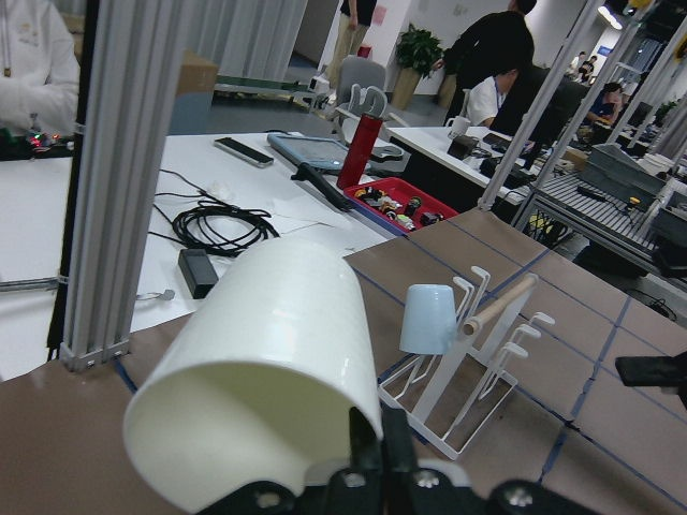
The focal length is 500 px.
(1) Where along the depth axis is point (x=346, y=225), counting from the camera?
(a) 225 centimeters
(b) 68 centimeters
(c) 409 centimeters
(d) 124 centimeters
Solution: (d)
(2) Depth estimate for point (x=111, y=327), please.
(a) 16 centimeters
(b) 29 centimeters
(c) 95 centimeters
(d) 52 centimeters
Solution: (d)
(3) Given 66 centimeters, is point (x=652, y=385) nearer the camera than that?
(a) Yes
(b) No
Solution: (a)
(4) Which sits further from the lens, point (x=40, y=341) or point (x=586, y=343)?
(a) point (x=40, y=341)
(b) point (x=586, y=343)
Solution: (b)
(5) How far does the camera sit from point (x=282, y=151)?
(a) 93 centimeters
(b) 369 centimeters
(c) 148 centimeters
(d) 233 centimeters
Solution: (c)
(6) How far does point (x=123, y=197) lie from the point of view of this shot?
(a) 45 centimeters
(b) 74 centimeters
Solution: (a)
